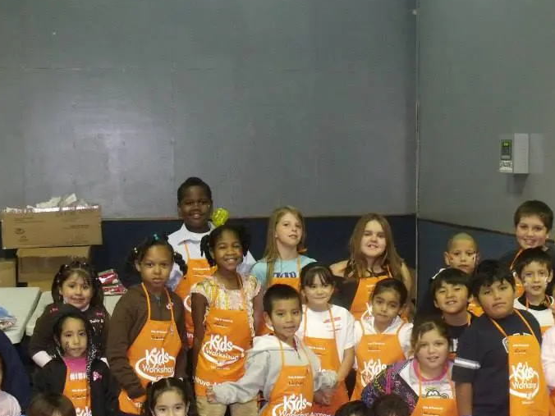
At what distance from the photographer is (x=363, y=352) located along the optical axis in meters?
3.81

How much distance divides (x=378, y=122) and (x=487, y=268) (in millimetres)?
4231

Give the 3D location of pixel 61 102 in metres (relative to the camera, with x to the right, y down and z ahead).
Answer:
(-1.95, -0.95, 7.57)

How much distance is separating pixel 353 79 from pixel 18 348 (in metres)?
4.09

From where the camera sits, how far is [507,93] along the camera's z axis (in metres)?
6.01

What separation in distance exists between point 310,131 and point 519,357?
15.1ft

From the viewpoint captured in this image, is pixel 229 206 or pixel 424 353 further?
pixel 229 206

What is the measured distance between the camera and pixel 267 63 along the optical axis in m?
7.69

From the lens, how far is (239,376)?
3948 millimetres

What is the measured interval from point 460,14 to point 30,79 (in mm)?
3835

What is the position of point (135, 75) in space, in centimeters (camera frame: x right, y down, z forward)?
(-129, -121, 759)

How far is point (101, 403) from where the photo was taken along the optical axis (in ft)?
12.1

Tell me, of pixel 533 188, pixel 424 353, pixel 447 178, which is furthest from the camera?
pixel 447 178

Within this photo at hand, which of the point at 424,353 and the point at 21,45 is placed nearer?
the point at 424,353

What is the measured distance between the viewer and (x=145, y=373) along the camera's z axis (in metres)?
3.76

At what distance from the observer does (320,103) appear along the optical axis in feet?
25.5

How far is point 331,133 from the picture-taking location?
7.80 meters

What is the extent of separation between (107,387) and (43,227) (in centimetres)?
360

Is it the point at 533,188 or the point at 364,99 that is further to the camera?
the point at 364,99

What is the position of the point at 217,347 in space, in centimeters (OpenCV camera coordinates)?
(-29, 67, 393)

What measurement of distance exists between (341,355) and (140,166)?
425cm

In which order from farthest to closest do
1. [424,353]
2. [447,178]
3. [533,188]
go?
[447,178]
[533,188]
[424,353]

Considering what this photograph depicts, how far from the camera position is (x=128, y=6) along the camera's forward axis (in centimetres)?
755
